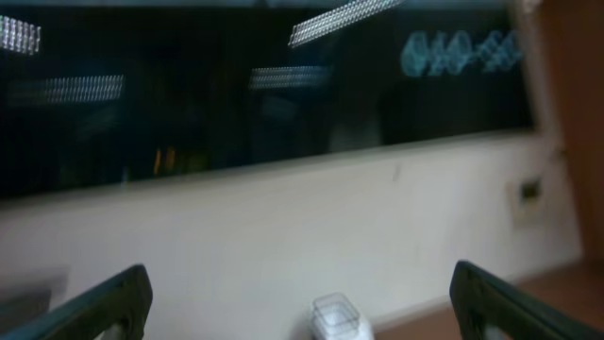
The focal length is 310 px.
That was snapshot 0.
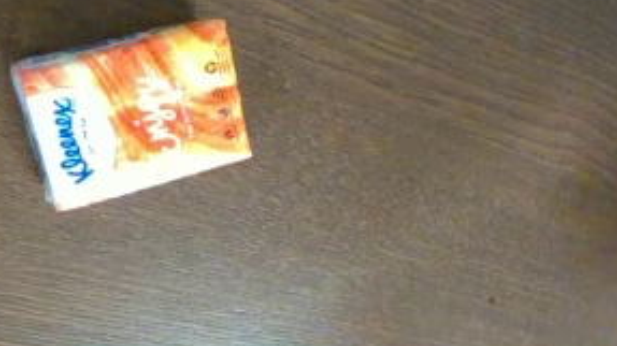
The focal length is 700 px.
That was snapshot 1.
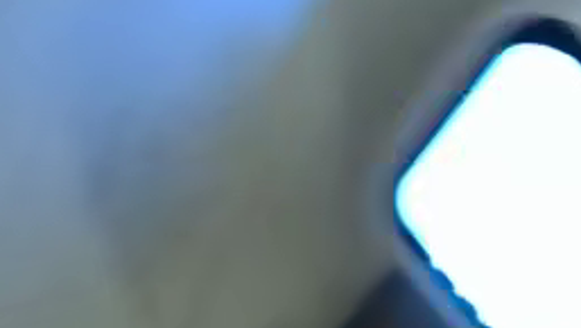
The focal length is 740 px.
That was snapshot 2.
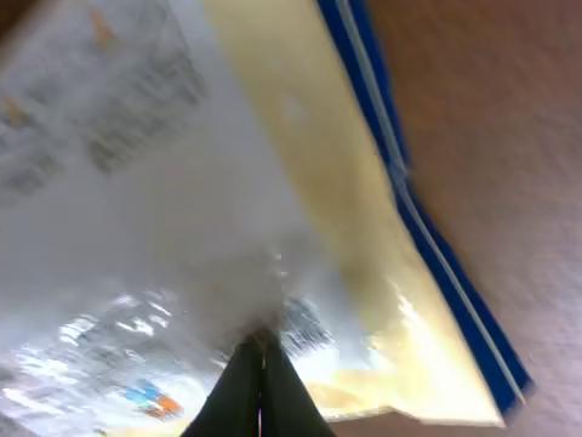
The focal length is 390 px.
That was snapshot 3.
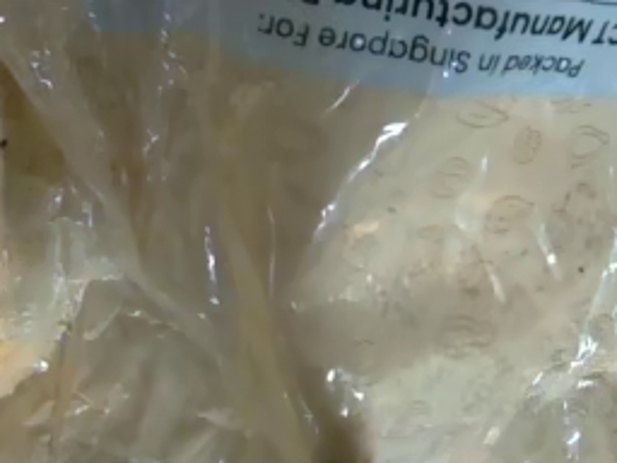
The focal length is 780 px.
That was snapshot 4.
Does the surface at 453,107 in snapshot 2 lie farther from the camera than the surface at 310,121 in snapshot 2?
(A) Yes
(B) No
B

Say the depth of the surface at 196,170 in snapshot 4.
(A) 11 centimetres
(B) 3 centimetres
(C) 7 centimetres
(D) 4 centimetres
A

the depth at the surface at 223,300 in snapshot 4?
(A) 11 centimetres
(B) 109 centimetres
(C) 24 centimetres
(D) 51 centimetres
A

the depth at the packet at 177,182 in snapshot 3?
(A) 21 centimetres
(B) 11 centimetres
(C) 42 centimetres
B

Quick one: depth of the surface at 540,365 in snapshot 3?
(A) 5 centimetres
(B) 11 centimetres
B

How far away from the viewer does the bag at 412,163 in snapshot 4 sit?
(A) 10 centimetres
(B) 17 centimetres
A

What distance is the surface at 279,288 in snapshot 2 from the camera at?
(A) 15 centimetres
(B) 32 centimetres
B

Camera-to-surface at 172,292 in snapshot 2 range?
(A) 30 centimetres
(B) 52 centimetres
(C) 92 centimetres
A

